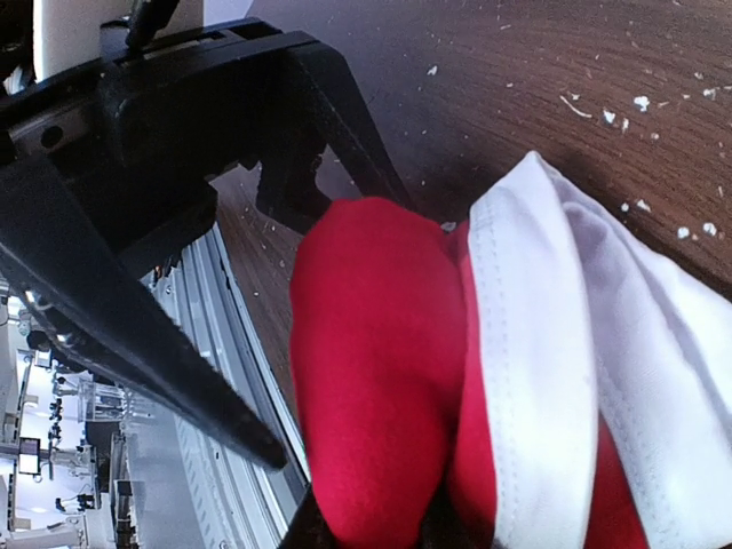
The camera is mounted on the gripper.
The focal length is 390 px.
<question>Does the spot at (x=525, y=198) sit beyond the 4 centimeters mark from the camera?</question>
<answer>Yes</answer>
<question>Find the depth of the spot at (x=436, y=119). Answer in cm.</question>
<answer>12.9 centimeters</answer>
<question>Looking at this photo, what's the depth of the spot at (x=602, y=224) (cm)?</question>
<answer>7.0 centimeters</answer>
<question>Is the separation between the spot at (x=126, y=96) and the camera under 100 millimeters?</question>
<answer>Yes</answer>
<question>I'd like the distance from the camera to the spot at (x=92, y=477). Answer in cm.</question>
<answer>203.9 centimeters</answer>
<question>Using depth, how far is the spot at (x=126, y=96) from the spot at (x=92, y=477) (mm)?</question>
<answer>3186 millimeters</answer>
